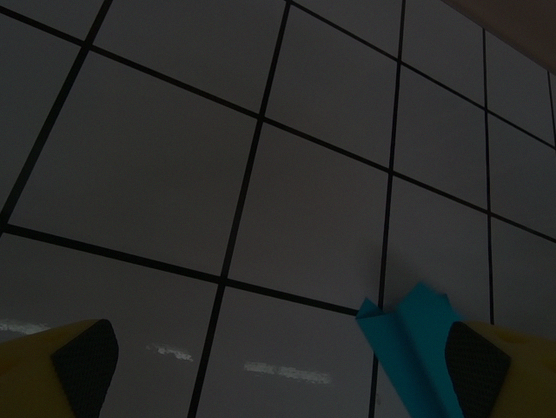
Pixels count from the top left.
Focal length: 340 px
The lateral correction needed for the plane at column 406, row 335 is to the right.
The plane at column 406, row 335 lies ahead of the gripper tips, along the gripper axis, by 8.6 cm.
